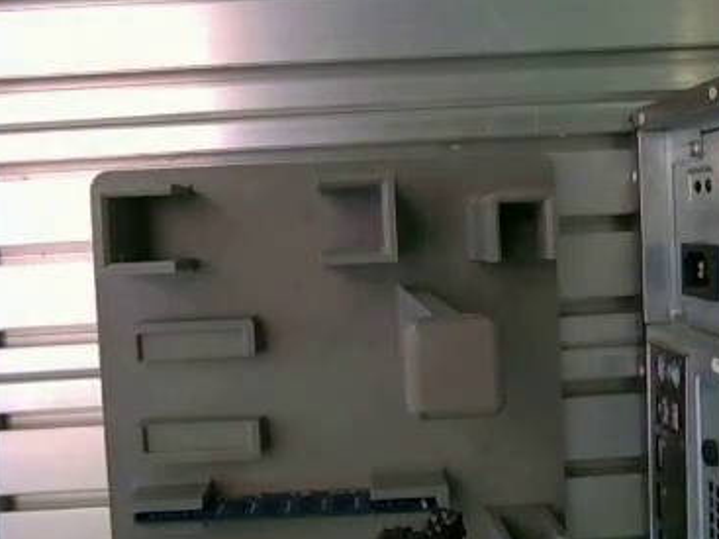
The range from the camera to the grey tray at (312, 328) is 36.5 cm.
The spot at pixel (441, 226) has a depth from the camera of 36.5 cm.
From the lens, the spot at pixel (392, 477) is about 36.3 cm away.
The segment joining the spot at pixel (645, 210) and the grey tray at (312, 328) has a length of 16.6 cm.
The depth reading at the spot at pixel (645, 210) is 36.3 cm.
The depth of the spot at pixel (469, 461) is 37.0 cm.
